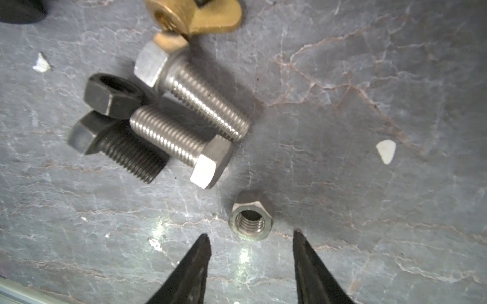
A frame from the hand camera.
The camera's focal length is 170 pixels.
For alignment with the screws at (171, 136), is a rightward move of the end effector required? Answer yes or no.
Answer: no
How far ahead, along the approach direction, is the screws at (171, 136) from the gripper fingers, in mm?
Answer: around 14 millimetres
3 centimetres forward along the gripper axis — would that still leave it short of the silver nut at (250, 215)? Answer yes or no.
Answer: no
